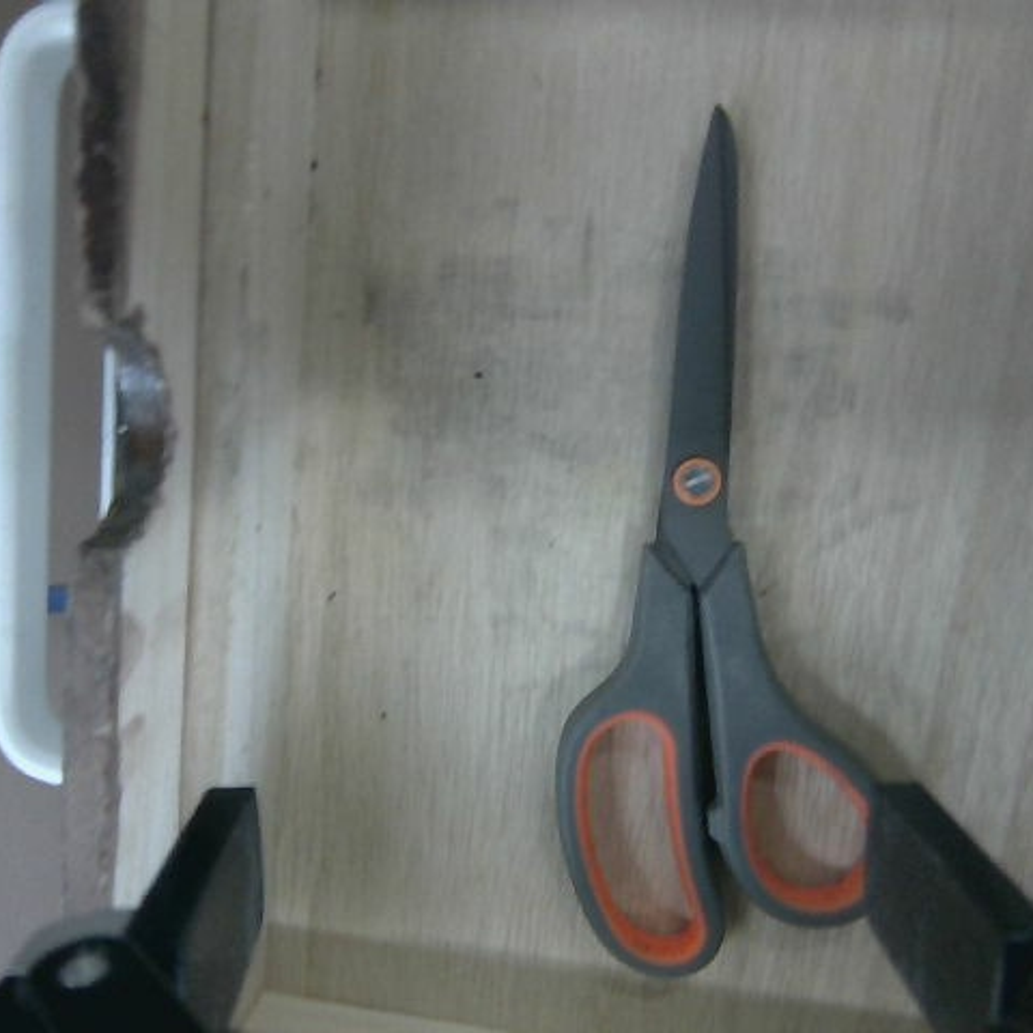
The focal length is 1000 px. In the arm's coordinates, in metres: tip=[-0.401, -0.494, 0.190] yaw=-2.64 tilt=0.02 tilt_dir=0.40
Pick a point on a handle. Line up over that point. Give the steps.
Handle: pixel (648, 700)
Going straight down, the gripper lands at: (538, 731)
Gap right in the image: about 0.024 m
Gap up in the image: about 0.011 m
Image right, in the arm's axes = (cos(yaw), sin(yaw)) = (cos(-2.64), sin(-2.64)) = (-0.877, -0.481)
Image up, in the arm's axes = (-sin(yaw), cos(yaw)) = (0.481, -0.877)
Move = gap right * image right + gap up * image up = 0.024 * (-0.877, -0.481) + 0.011 * (0.481, -0.877) = (-0.016, -0.021) m
Target = tip + move = (-0.401, -0.494) + (-0.016, -0.021) = (-0.417, -0.515) m
Length of the move = sqrt((-0.016)^2 + (-0.021)^2) = 0.026 m
Already lined up (within 0.02 m)? 0.026 >= 0.02, so no
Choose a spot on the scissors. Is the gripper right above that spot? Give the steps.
Scissors: pixel (696, 689)
Going straight down, the gripper lands at: (538, 731)
Gap right in the image: about 0.035 m
Gap up in the image: about 0.013 m
Image right, in the arm's axes = (cos(yaw), sin(yaw)) = (cos(-2.64), sin(-2.64)) = (-0.877, -0.481)
Image up, in the arm's axes = (-sin(yaw), cos(yaw)) = (0.481, -0.877)
Move = gap right * image right + gap up * image up = 0.035 * (-0.877, -0.481) + 0.013 * (0.481, -0.877) = (-0.024, -0.028) m
Target = tip + move = (-0.401, -0.494) + (-0.024, -0.028) = (-0.425, -0.522) m
Length of the move = sqrt((-0.024)^2 + (-0.028)^2) = 0.037 m
Lined up (within 0.02 m)? 0.037 >= 0.02, so no
